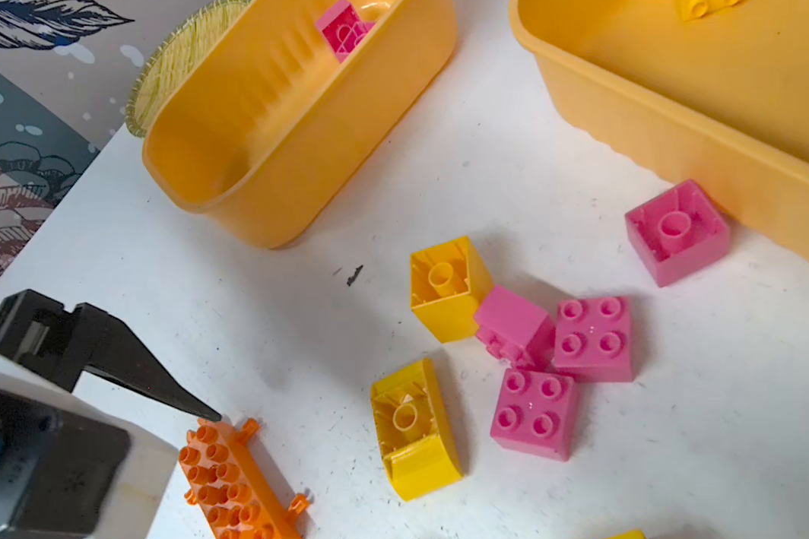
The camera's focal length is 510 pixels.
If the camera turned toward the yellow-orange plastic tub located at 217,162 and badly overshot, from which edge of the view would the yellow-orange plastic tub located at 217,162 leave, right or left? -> right
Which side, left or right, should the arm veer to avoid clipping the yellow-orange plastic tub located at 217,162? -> right
